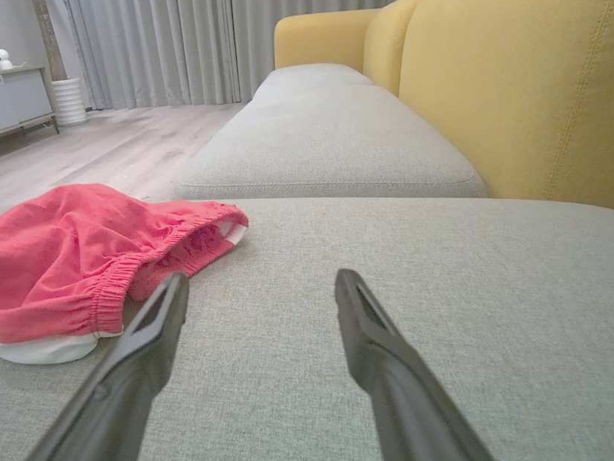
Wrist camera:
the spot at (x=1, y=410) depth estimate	0.17 m.
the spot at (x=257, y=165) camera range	0.65 m.
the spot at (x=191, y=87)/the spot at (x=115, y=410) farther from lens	The spot at (x=191, y=87).
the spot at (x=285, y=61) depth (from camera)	2.71 m.
